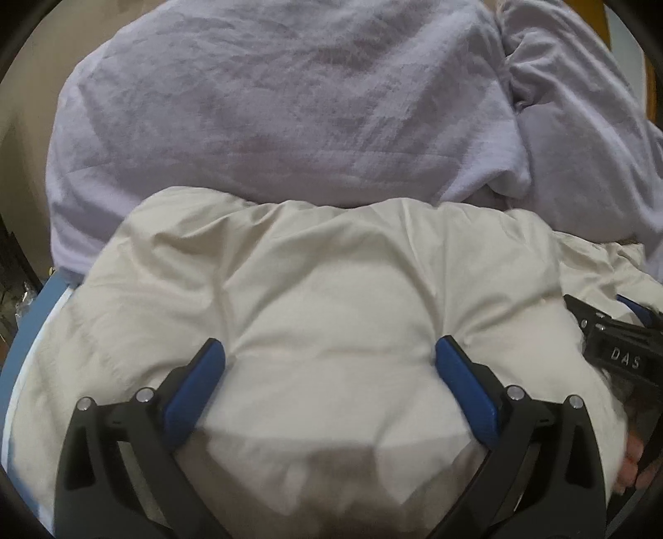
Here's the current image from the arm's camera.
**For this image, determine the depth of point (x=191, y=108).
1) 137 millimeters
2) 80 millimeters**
1

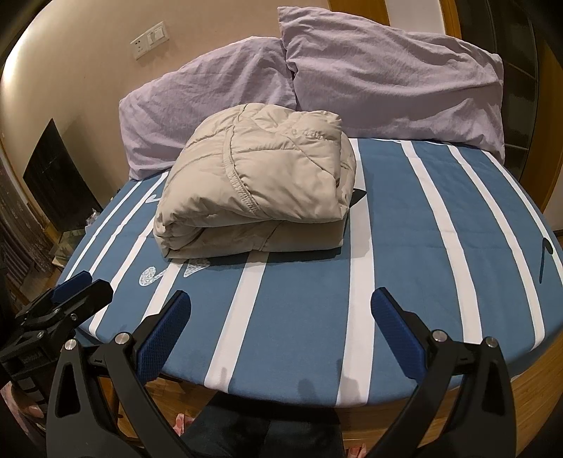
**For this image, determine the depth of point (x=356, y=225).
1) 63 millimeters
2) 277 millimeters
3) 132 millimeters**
2

